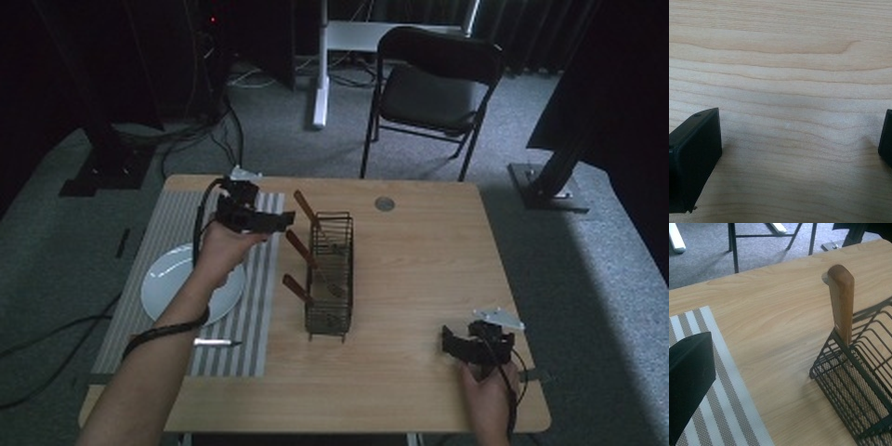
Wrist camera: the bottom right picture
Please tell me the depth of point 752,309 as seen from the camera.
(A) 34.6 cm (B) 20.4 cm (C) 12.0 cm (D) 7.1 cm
(A) 34.6 cm
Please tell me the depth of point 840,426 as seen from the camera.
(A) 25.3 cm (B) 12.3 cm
(A) 25.3 cm
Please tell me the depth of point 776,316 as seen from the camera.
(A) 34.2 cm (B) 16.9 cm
(A) 34.2 cm
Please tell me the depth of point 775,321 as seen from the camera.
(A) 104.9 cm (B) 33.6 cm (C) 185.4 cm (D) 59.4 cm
(B) 33.6 cm
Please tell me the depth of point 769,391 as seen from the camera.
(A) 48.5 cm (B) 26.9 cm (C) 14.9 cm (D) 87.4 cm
(B) 26.9 cm
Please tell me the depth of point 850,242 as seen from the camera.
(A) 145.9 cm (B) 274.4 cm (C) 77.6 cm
(A) 145.9 cm
